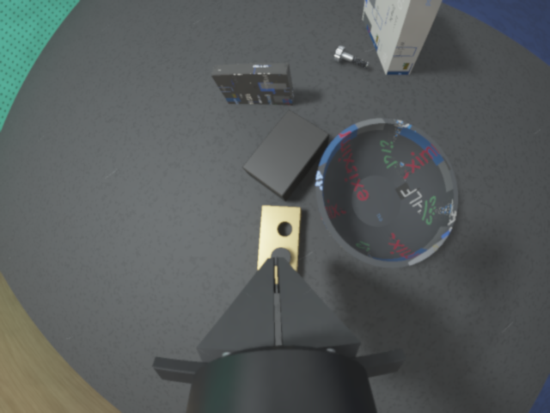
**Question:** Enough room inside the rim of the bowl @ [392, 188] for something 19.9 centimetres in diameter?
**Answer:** No

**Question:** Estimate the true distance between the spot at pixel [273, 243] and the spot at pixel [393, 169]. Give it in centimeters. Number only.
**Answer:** 12.6

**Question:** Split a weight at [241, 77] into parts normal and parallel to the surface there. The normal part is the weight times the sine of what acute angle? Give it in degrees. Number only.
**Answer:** 2

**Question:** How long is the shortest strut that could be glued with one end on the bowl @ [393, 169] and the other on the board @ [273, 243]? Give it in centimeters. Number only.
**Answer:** 2.4

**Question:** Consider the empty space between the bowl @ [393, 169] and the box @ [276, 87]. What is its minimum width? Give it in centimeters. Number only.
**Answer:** 6.9

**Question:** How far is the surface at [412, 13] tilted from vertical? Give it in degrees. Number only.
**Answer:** 0

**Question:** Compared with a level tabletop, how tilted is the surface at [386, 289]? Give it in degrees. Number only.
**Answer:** 0

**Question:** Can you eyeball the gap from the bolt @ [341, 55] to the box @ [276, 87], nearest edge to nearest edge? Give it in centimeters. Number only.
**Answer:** 6.3

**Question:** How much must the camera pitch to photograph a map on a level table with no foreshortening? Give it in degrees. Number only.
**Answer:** 13

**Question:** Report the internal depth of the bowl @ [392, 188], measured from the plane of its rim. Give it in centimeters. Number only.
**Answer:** 5.0

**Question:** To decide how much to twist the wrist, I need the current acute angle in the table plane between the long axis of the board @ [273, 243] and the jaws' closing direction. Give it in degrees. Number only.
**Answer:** 84

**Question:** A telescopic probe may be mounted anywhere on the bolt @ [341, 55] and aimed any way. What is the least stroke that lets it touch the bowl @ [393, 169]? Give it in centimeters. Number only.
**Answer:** 9.3

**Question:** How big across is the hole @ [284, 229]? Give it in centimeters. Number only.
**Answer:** 1.4

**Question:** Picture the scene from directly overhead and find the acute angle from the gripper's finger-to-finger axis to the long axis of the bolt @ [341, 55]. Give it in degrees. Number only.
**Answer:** 33

